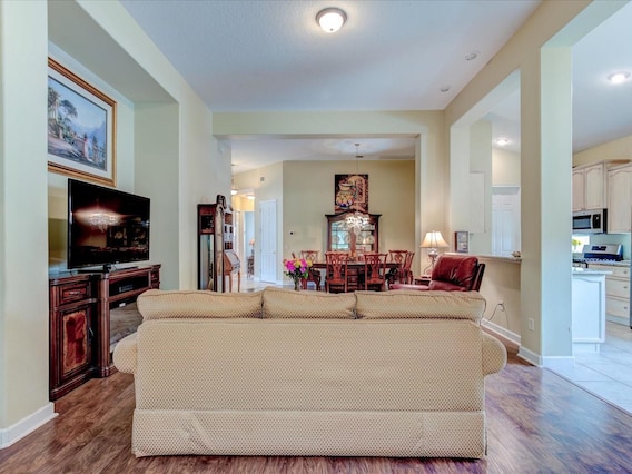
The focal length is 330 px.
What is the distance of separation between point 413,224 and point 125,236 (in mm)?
6654

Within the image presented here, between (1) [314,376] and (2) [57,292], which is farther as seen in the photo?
(2) [57,292]

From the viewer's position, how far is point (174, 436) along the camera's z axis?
5.66 feet

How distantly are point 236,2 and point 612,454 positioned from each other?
414cm

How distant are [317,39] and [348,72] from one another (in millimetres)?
778

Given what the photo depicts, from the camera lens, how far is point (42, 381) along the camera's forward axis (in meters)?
2.14

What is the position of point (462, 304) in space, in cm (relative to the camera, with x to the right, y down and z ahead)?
(80, 37, 178)

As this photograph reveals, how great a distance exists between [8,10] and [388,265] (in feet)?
18.0

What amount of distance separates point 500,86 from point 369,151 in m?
3.98

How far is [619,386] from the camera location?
258 cm

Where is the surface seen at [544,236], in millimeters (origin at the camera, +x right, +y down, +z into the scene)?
(2065, -5, 2924)

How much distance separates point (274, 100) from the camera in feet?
16.2

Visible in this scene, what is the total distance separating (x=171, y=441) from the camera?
172 cm

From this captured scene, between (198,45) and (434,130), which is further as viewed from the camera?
(434,130)

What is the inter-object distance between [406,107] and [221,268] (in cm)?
379

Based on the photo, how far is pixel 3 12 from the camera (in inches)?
74.9

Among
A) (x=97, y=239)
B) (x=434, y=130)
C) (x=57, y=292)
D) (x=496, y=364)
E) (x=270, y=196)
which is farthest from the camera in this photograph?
(x=270, y=196)

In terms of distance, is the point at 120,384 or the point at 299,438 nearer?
the point at 299,438

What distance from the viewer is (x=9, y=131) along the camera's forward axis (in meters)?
1.91

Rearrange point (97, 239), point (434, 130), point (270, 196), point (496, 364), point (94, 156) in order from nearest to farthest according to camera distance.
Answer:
point (496, 364) → point (97, 239) → point (94, 156) → point (434, 130) → point (270, 196)

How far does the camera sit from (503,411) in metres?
2.20

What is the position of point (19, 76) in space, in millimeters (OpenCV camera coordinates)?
(-1779, -965, 1990)

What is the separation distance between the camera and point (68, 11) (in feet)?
8.11
